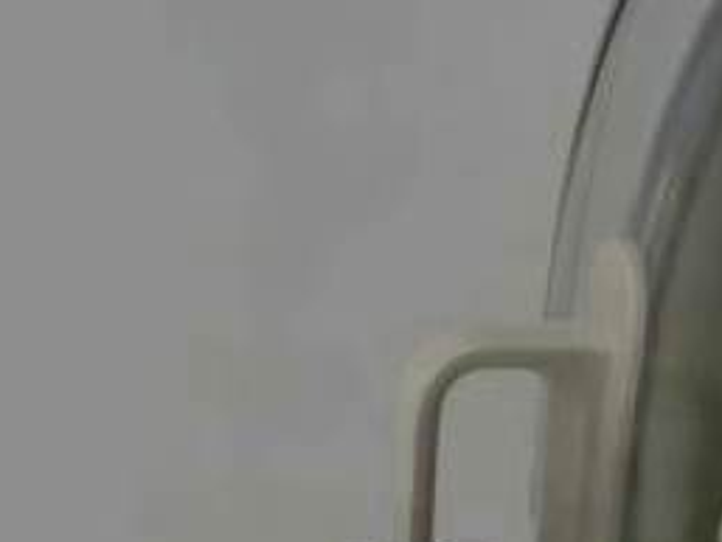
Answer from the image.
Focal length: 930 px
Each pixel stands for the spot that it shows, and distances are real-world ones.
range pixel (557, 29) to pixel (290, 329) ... 0.21 m.
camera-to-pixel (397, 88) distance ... 0.48 m.
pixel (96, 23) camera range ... 0.47 m.
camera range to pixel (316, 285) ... 0.49 m.
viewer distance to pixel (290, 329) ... 0.49 m.
